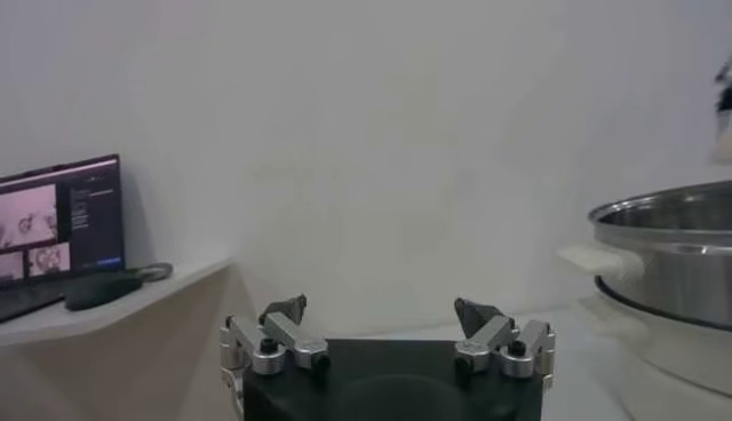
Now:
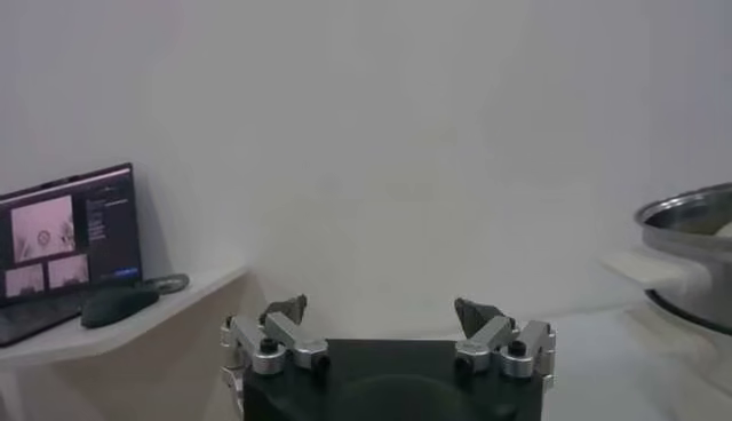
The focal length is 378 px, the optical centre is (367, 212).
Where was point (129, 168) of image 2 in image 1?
[116, 159]
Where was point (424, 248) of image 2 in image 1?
[403, 245]
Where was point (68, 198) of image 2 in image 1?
[52, 187]
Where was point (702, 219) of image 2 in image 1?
[647, 220]
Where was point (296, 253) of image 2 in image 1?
[279, 247]
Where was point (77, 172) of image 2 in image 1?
[62, 161]
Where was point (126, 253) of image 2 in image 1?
[109, 242]
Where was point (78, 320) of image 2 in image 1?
[61, 304]
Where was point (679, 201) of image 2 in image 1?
[629, 204]
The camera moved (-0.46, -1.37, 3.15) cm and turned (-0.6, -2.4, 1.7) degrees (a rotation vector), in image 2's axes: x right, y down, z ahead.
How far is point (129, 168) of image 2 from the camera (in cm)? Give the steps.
Match in image 1: (116, 159)
Lens distortion: small
Without the rotation = (116, 159) rotated by (0.6, 2.4, -1.7) degrees = (136, 163)
Disparity in x = 136 - 129 = 7 px, too small to triangulate
Depth by eye ≈ 77.4 cm
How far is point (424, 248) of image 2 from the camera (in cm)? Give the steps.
Match in image 1: (403, 245)
Lens distortion: small
Without the rotation = (403, 245) rotated by (0.6, 2.4, -1.7) degrees = (420, 240)
Disparity in y = 240 - 248 = -8 px, too small to triangulate
Depth by eye ≈ 71.4 cm
